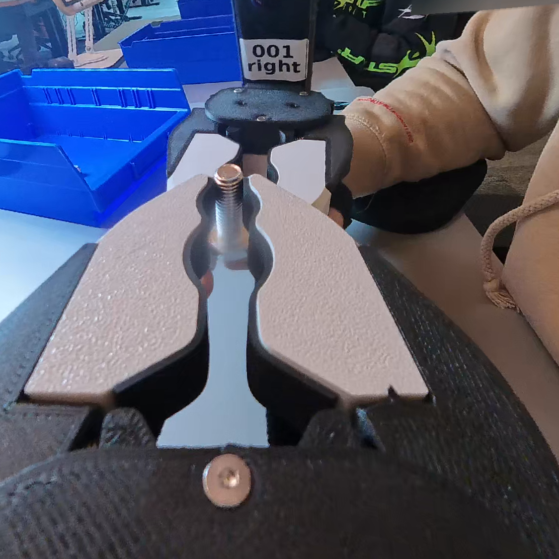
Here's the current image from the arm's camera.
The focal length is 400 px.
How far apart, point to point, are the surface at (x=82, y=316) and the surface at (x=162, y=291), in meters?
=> 0.016
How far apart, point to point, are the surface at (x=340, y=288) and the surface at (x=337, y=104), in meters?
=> 0.564
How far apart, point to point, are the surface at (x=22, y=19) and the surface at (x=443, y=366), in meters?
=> 3.695
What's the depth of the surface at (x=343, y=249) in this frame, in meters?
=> 0.097
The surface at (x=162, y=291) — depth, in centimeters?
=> 8.2
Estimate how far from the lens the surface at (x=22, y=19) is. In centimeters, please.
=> 250.9
